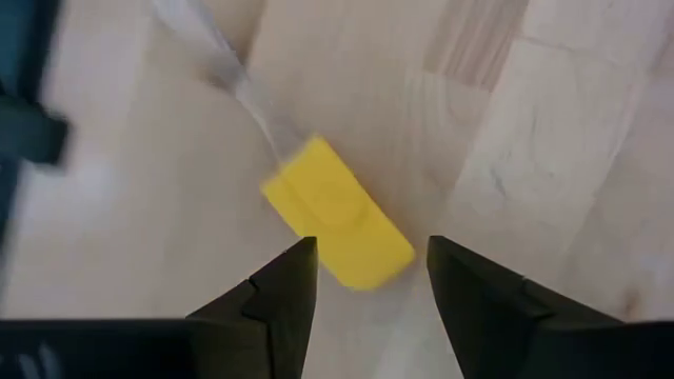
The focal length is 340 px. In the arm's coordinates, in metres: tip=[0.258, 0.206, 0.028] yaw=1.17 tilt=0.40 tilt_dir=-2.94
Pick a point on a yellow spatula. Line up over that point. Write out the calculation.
Yellow spatula: at (337, 215)
Spot straight below the gripper: (379, 242)
Gap right in the picture ≈ -0.016 m
Gap up in the picture ≈ 0.009 m
Picture right, in the arm's axes = (cos(yaw), sin(yaw)) = (cos(1.17), sin(1.17)) = (0.390, 0.921)
Picture up, in the arm's axes = (-sin(yaw), cos(yaw)) = (-0.921, 0.390)
Move = gap right × picture right + gap up × picture up = -0.016 × (0.390, 0.921) + 0.009 × (-0.921, 0.390) = (-0.015, -0.011) m
Goal = tip + move = (0.258, 0.206) + (-0.015, -0.011) = (0.243, 0.195) m
Distance to move = √((-0.015)² + (-0.011)²) = 0.019 m
Lined up before moving (within 0.02 m)? 0.019 < 0.02, so yes
